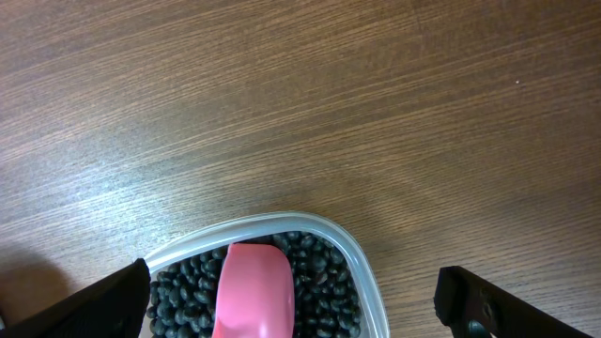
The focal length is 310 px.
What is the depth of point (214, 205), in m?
0.255
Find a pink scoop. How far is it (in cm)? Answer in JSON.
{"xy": [255, 290], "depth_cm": 16.8}
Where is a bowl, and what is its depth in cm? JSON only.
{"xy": [237, 230], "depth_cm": 17.6}
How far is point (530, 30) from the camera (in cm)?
21.9
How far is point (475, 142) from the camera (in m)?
0.225
